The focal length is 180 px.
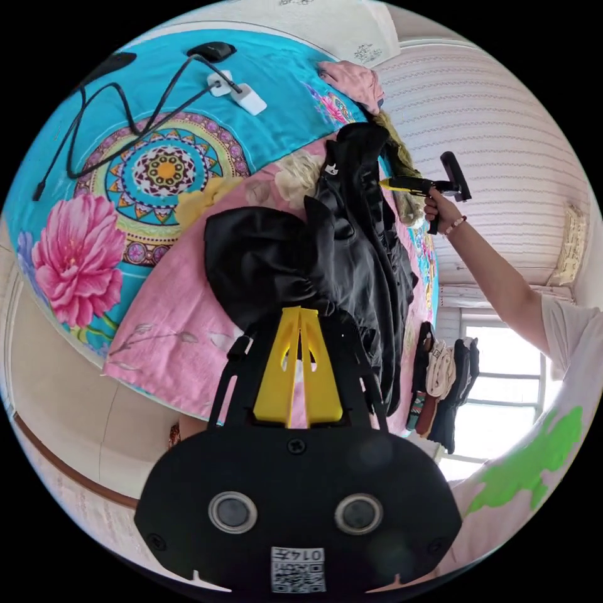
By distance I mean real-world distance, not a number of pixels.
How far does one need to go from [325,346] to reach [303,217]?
169mm

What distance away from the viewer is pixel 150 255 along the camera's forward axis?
102 millimetres

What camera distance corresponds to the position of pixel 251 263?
0.468ft

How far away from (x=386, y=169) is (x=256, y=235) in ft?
2.34

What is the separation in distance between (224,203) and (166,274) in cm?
8.1

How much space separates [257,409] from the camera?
0.203 ft

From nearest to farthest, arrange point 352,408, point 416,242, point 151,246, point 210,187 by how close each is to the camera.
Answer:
point 352,408, point 151,246, point 210,187, point 416,242

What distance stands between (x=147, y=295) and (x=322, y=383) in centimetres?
13.4

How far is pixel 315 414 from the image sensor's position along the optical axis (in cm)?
6.1

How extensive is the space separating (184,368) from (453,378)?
1043 mm

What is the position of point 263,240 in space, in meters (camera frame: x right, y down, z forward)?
(-0.036, -0.060, 0.150)

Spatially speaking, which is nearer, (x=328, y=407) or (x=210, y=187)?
(x=328, y=407)

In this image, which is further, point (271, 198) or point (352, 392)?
point (271, 198)

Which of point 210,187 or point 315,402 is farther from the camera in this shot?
point 210,187

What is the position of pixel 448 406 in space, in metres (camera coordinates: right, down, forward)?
(0.781, 0.529, 0.668)

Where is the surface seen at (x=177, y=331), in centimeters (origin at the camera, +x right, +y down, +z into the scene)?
(-10.0, 1.9, 11.9)

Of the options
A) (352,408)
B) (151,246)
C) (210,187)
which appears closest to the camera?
(352,408)

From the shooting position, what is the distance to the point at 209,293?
13.4 cm

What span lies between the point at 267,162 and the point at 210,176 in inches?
3.11

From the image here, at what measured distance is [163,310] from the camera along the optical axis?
110 millimetres

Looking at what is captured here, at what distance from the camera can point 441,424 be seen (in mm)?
673

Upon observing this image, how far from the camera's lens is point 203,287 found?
130 millimetres

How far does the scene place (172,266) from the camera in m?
0.11
